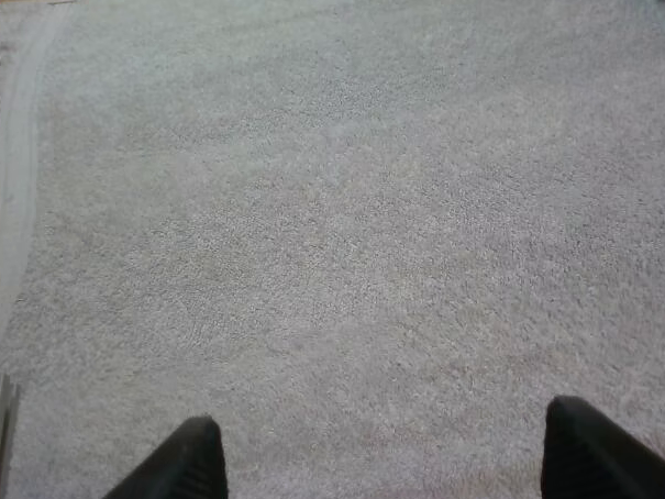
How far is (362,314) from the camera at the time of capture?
0.945 ft

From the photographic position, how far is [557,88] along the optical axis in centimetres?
35.6

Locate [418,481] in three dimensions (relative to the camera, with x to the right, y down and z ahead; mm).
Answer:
(31, 84, 240)

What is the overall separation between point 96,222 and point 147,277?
5.1cm

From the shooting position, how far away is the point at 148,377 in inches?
11.21

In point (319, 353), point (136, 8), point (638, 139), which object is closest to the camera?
point (319, 353)

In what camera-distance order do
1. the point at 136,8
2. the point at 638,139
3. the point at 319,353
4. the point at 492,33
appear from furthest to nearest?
the point at 136,8, the point at 492,33, the point at 638,139, the point at 319,353

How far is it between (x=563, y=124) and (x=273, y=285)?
0.551 feet

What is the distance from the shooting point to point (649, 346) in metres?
0.261

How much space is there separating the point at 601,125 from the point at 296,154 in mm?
155

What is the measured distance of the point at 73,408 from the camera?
282mm

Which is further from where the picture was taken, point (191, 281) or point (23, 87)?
point (23, 87)

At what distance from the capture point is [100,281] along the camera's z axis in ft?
1.055

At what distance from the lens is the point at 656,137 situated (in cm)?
32.5

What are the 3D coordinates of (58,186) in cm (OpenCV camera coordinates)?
(-14.7, -3.4, 36.8)

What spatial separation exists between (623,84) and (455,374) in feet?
0.626

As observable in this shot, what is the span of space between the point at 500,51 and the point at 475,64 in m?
0.017

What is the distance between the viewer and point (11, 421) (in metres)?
0.281

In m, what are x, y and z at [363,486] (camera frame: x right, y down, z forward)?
(0.011, 0.086, 0.241)

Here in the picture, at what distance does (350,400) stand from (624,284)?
0.411ft

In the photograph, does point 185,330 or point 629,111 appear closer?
point 185,330

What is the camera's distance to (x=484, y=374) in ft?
0.862

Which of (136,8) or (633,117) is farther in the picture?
(136,8)
